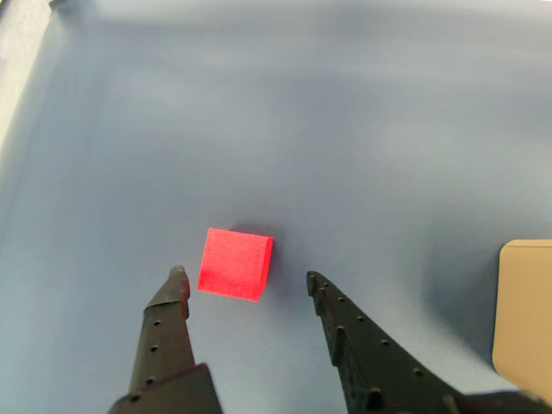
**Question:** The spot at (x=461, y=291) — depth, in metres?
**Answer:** 0.151

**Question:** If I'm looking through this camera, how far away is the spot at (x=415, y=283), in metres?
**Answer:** 0.154

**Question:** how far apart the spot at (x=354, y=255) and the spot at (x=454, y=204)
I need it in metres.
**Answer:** 0.083

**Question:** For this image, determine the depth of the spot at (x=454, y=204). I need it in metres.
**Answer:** 0.156

